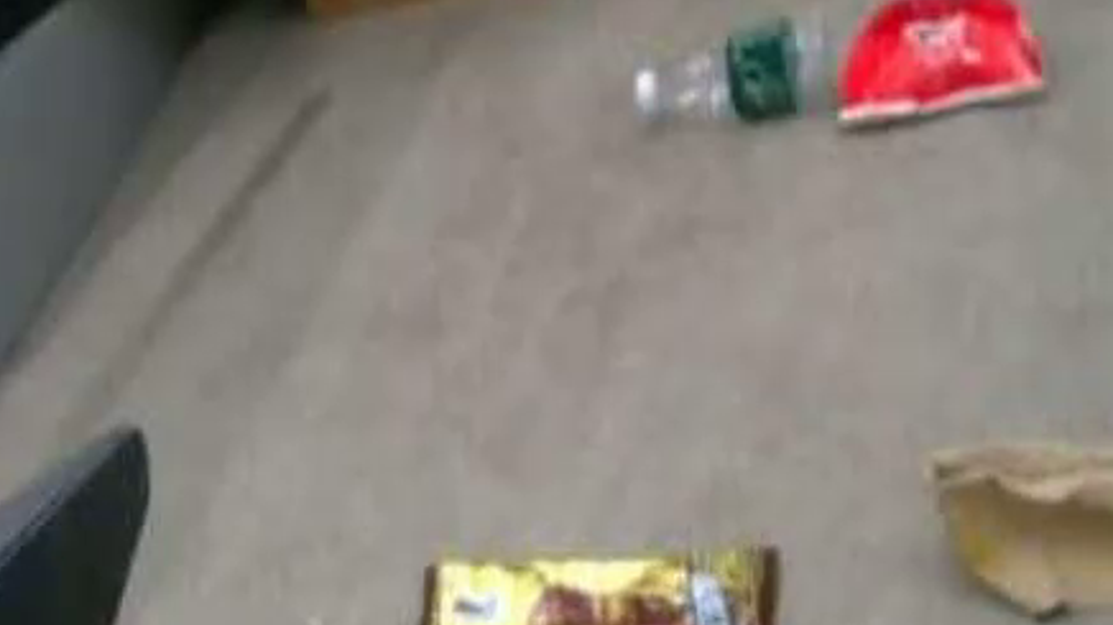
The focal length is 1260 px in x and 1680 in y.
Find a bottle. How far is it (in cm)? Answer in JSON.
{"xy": [777, 67], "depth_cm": 109.7}
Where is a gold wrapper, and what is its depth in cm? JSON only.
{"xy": [573, 616], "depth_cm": 71.0}
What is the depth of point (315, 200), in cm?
127.6
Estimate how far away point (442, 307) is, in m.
1.039
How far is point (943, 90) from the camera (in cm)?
103.6
